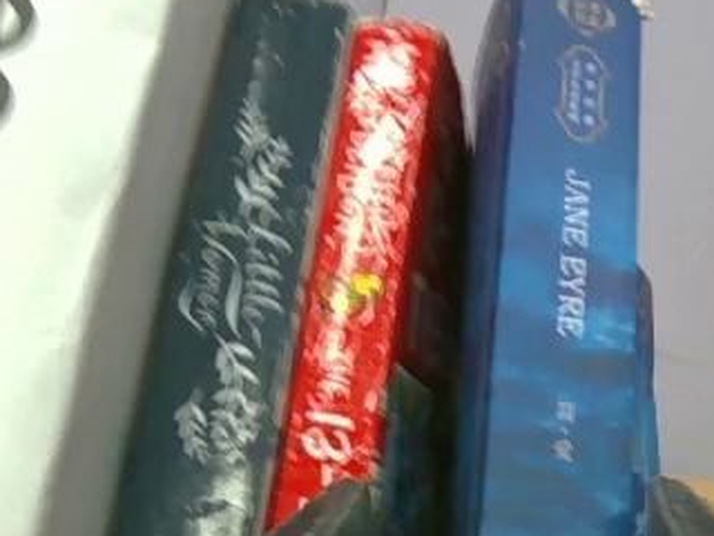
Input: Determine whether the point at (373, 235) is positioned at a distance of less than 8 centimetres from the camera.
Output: no
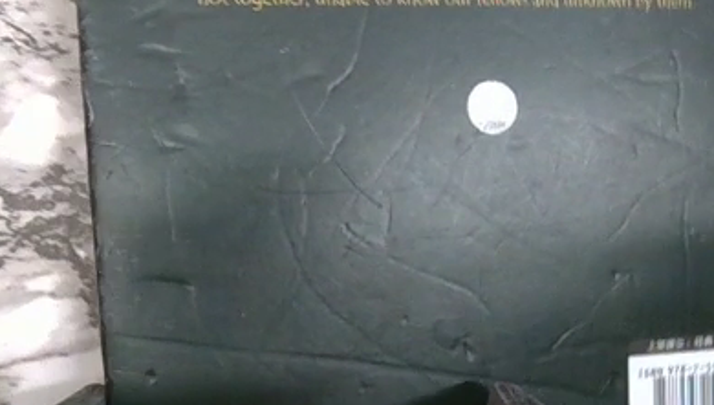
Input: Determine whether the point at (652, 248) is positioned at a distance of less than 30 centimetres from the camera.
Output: yes
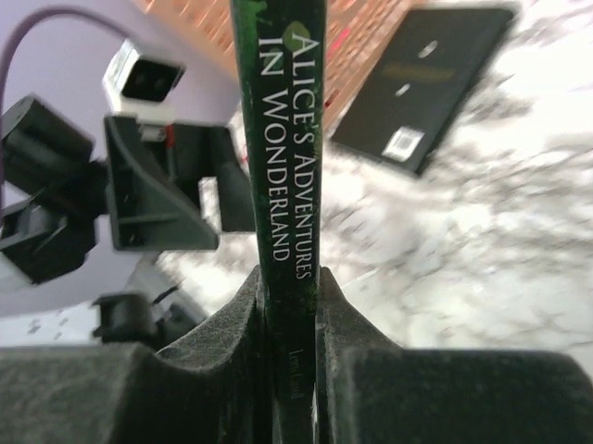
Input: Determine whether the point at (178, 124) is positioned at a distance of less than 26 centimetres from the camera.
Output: no
